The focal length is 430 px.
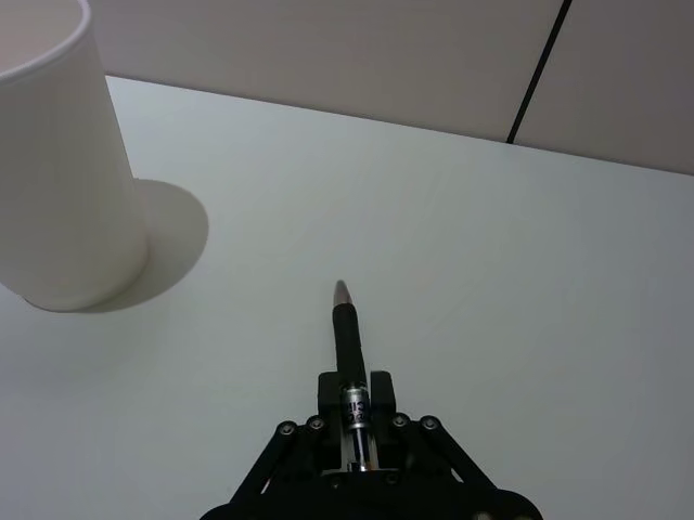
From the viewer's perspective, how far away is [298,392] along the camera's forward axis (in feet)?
0.689

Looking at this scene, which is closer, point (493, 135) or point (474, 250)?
point (474, 250)

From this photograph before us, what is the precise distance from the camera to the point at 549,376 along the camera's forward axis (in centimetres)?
22.6

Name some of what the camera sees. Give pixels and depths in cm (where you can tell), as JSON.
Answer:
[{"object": "dark pen", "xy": [347, 326]}, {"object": "white paper cup", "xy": [54, 163], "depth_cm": 15.5}]

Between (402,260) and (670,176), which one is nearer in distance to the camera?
(402,260)

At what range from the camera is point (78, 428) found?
0.634 ft

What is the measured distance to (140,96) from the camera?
1.061ft

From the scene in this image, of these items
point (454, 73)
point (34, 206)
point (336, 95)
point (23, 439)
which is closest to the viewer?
point (34, 206)

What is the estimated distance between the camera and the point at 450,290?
253 millimetres

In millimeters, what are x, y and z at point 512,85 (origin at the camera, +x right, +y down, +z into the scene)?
(114, -119, 287)

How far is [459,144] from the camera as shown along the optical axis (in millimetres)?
317

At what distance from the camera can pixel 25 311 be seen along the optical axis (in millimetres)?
223

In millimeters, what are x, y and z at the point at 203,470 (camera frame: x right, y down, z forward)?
(-62, 93, 188)

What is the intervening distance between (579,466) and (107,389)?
0.754ft

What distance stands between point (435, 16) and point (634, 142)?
170 millimetres

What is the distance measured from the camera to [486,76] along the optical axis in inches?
11.27

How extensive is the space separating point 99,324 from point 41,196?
0.280ft

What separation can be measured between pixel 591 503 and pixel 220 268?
22.1 centimetres
